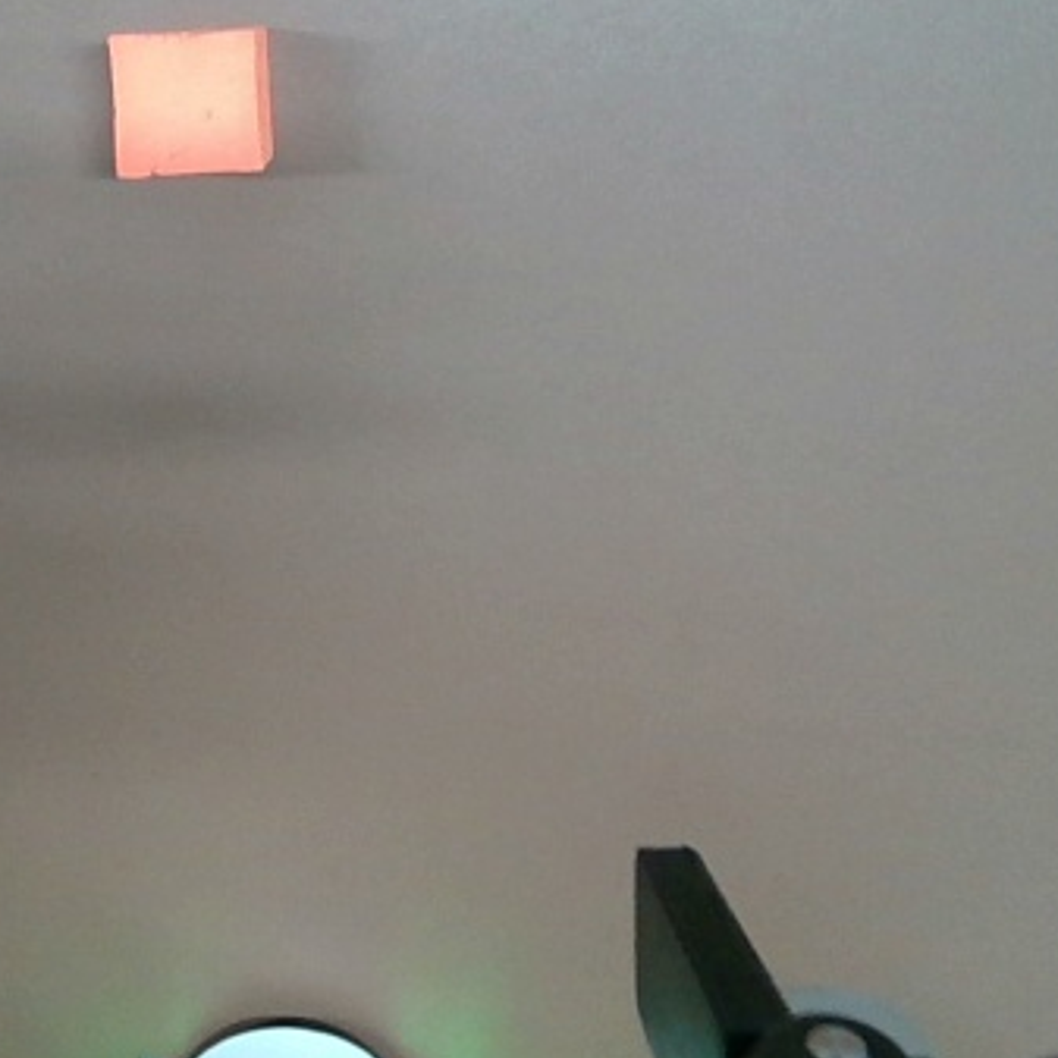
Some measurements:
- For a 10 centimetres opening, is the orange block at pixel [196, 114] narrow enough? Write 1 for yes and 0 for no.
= 1
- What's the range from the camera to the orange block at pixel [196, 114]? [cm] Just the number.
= 52.2
